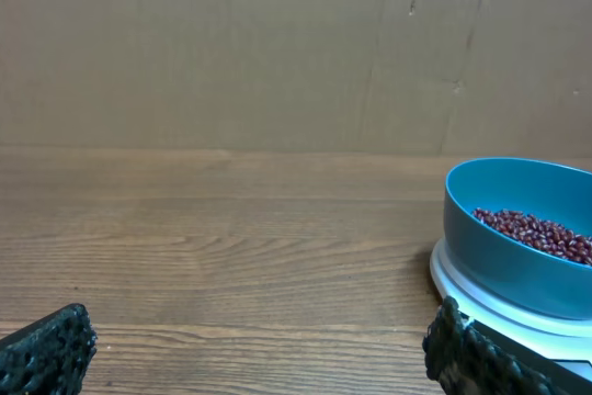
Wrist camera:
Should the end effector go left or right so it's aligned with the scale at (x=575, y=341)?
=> right
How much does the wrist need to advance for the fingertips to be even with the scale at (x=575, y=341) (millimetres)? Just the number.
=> 119
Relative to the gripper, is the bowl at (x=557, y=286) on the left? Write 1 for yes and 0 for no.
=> 0
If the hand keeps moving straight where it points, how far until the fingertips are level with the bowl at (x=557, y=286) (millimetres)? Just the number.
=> 113
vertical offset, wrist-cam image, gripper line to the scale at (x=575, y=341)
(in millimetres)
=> down 140
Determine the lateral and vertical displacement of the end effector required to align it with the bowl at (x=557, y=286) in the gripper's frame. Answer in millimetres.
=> right 192, down 83
